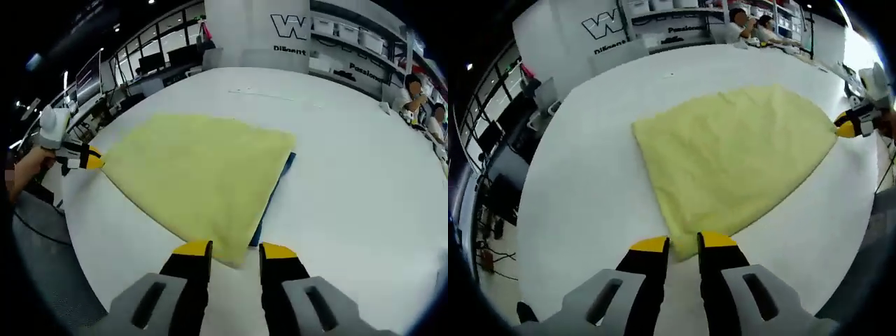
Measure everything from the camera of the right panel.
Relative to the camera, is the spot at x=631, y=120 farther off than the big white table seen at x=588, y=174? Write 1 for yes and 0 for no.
1
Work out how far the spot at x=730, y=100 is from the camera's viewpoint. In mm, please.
241
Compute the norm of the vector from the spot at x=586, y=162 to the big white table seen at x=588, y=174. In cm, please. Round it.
3
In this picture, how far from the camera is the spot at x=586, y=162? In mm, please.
213
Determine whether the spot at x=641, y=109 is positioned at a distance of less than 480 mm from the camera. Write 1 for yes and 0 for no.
1
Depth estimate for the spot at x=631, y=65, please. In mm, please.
651
